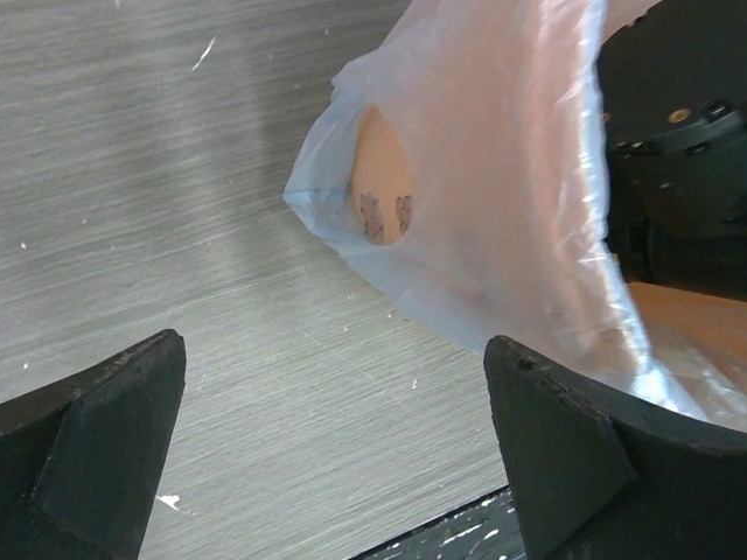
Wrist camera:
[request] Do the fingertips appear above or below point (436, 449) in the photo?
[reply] Above
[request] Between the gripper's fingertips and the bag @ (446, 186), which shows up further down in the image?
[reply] The gripper's fingertips
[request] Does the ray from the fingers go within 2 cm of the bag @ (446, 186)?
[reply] No
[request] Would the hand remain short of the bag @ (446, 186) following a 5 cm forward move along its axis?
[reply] No
